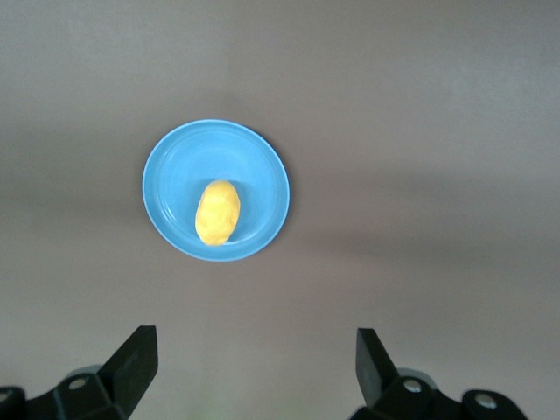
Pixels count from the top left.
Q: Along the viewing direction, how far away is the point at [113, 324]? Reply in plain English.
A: Its depth is about 55.4 centimeters.
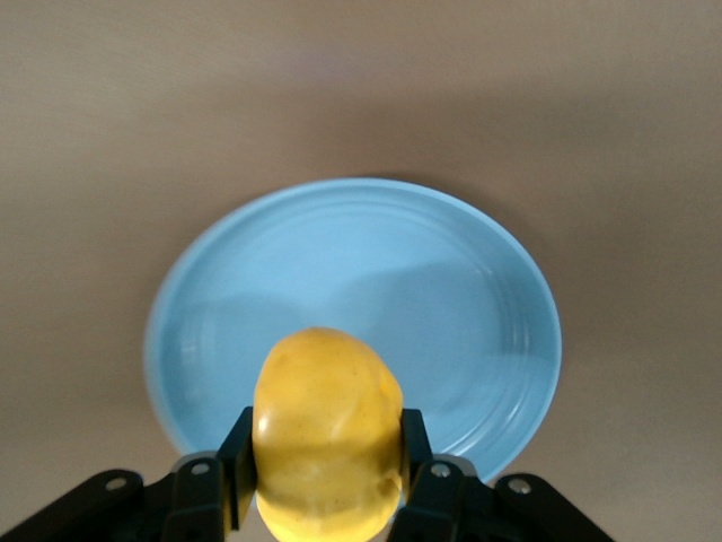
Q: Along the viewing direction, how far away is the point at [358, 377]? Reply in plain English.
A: Its depth is about 13.3 centimeters.
